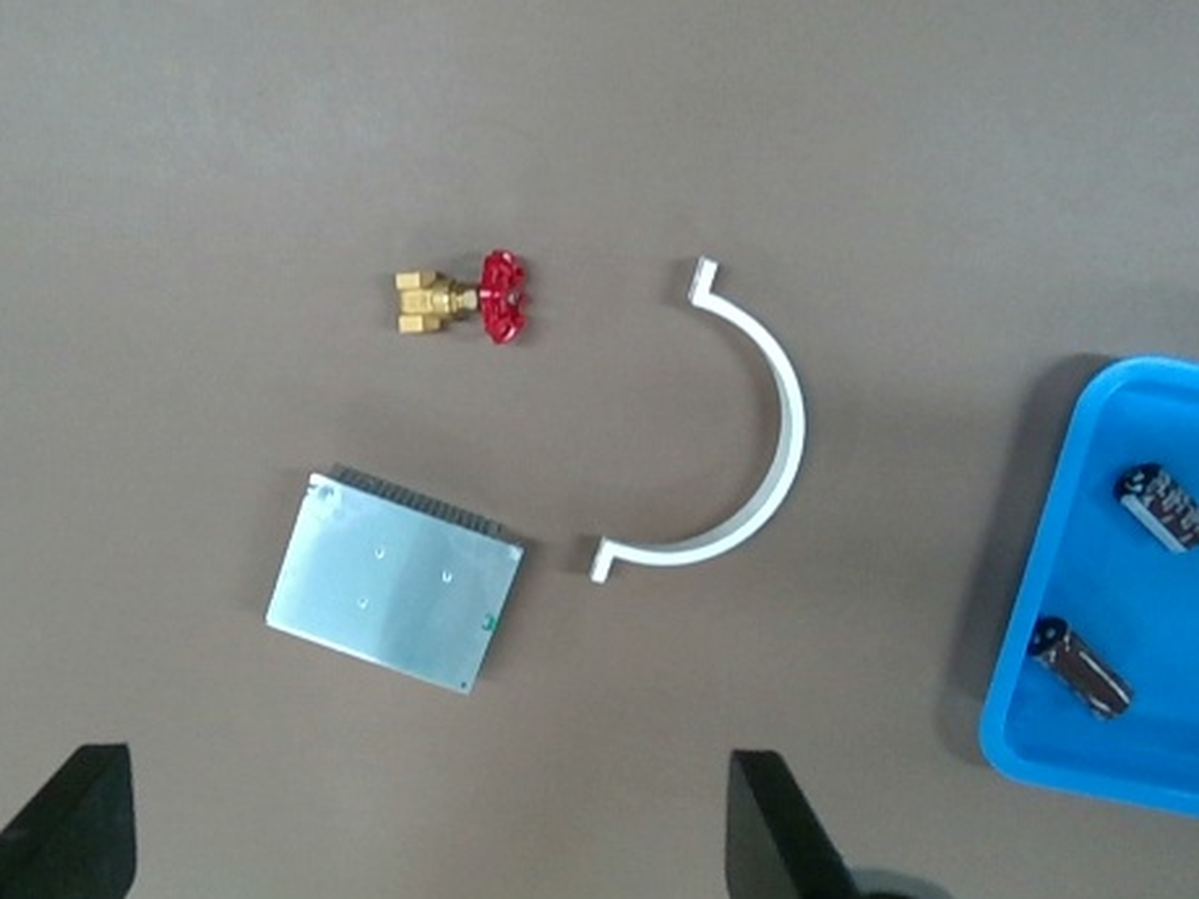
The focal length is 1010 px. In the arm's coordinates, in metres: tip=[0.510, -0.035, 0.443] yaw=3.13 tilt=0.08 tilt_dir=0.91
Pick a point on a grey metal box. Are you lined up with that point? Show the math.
Grey metal box: at (394, 579)
Spot straight below the gripper: (514, 411)
Gap right in the picture ≈ -0.070 m
Gap up in the picture ≈ -0.094 m
Picture right, in the arm's axes = (cos(yaw), sin(yaw)) = (cos(3.13), sin(3.13)) = (-1.000, 0.012)
Picture up, in the arm's axes = (-sin(yaw), cos(yaw)) = (-0.012, -1.000)
Move = gap right × picture right + gap up × picture up = -0.070 × (-1.000, 0.012) + (-0.094) × (-0.012, -1.000) = (0.071, 0.093) m
Goal = tip + move = (0.510, -0.035) + (0.071, 0.093) = (0.581, 0.058) m
Distance to move = √(0.071² + 0.093²) = 0.117 m
Lined up (within 0.02 m)? 0.117 ≥ 0.02, so no
